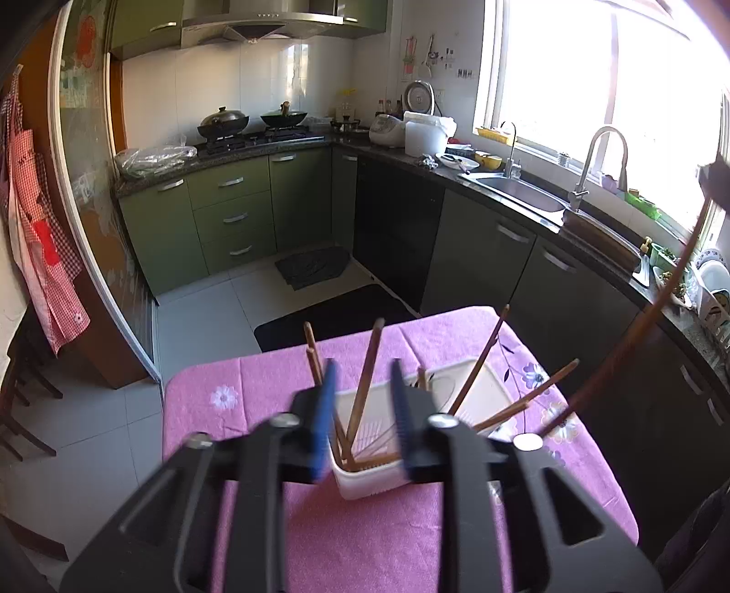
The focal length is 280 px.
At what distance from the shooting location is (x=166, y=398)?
1.058 feet

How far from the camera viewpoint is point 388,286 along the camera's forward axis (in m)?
1.584

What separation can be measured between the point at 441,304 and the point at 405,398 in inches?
47.33

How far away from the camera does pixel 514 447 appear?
0.217ft

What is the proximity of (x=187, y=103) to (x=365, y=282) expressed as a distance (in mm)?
1709

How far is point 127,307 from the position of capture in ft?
3.101

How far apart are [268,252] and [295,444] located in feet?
5.879

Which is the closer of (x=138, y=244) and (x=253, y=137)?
(x=138, y=244)

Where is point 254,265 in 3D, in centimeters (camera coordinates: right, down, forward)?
(-71.1, -22.4, 176.1)

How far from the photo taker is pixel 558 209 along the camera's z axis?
92.8 cm

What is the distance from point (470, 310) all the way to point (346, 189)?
4.211ft

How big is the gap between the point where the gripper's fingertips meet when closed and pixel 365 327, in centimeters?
130.8

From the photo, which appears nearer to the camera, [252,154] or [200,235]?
[252,154]

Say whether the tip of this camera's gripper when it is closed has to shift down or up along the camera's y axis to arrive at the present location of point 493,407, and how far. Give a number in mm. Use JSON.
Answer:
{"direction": "down", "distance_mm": 53}

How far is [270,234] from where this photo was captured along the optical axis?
5.456ft

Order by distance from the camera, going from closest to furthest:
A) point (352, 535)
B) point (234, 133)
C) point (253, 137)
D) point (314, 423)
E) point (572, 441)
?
1. point (314, 423)
2. point (352, 535)
3. point (572, 441)
4. point (234, 133)
5. point (253, 137)

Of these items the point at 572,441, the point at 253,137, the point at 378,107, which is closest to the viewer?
the point at 572,441

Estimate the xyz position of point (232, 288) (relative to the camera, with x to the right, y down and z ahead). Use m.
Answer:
(-0.804, -0.065, 1.615)

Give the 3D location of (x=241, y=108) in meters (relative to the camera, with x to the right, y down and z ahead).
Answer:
(-0.817, -1.299, 1.458)

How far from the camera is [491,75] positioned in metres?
1.078

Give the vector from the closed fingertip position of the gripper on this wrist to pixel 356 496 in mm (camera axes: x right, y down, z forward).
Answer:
(-5, 174, 113)

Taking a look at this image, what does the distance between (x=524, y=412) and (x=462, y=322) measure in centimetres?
19.9

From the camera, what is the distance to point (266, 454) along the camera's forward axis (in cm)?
6.4

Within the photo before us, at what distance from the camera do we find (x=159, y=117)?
3.765 ft

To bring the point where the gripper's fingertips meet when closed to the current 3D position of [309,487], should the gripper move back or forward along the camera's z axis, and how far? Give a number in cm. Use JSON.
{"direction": "forward", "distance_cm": 13.2}

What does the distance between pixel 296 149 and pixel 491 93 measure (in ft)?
3.880

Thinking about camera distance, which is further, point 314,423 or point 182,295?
point 182,295
